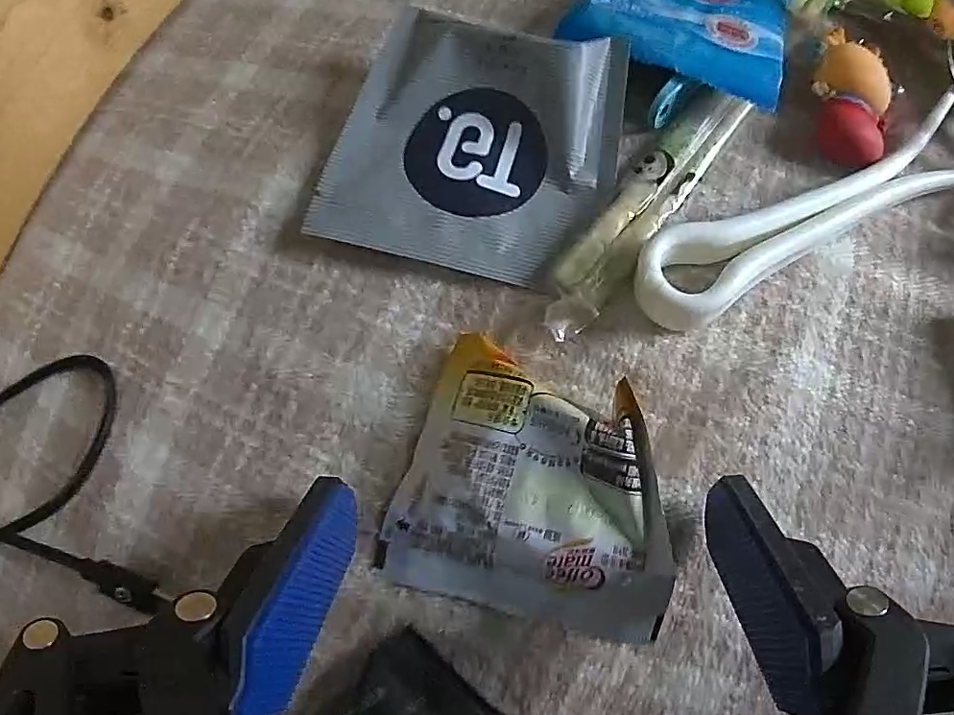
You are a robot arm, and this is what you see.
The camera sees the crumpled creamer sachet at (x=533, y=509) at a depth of 11.0 cm.
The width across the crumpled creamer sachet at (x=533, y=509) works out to 5.4 cm.
